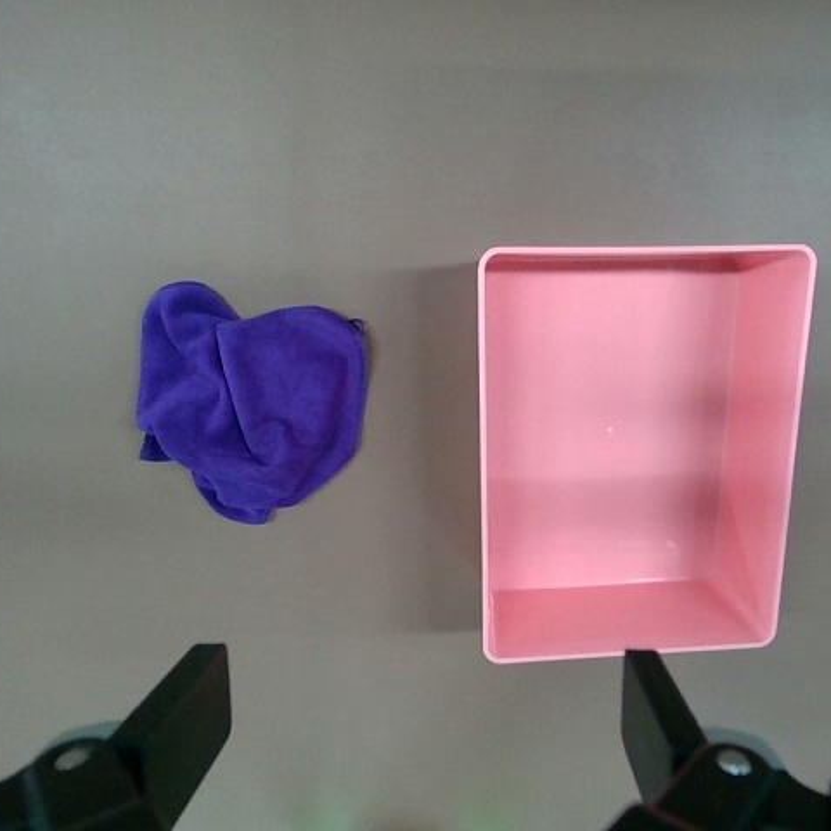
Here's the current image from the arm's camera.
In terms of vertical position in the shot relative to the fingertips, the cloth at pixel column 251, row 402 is further up.
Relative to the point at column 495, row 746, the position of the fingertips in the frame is higher.
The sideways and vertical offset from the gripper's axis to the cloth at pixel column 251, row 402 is 6.6 inches left and 1.1 inches up.
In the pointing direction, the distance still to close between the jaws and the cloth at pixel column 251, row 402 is 15.2 inches.
